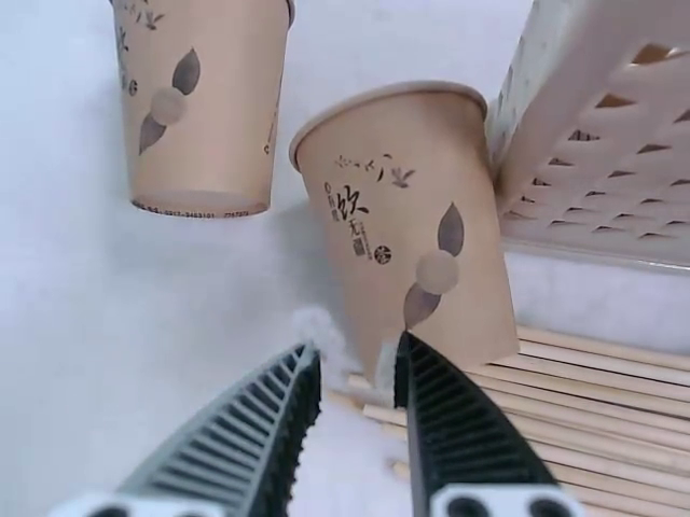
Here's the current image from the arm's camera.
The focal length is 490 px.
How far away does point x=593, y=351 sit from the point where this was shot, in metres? 0.194 m
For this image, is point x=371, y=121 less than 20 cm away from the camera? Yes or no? yes
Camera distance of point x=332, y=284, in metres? 0.217 m
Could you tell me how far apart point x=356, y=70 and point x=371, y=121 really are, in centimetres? 9.8 cm
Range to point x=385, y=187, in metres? 0.144 m
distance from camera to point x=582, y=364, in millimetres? 194 mm
